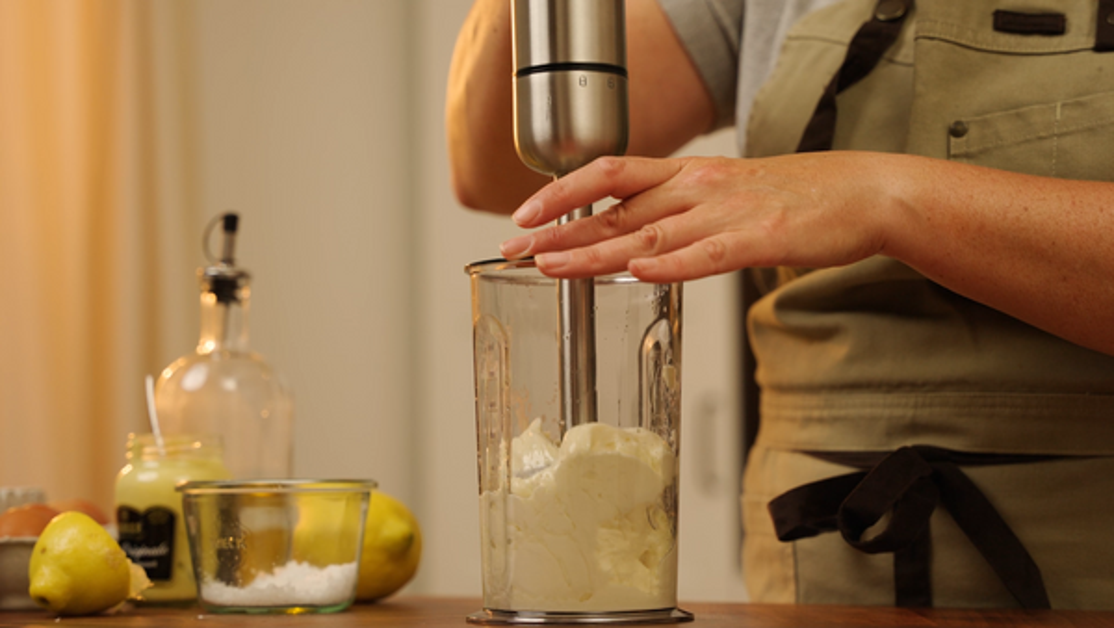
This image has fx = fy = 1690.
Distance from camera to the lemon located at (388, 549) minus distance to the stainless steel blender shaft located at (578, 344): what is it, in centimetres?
about 18.9 cm

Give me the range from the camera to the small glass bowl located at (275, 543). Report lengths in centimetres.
about 90.1 cm

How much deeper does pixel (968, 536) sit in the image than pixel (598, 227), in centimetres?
about 17.9 cm

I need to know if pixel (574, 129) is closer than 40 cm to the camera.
nope

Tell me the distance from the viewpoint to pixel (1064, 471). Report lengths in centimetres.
about 96.3 cm

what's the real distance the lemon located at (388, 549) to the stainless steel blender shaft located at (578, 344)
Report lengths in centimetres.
about 24.8 cm

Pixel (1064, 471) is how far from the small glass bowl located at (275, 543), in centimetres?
about 44.4 cm

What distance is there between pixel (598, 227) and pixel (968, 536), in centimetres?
about 32.4 cm

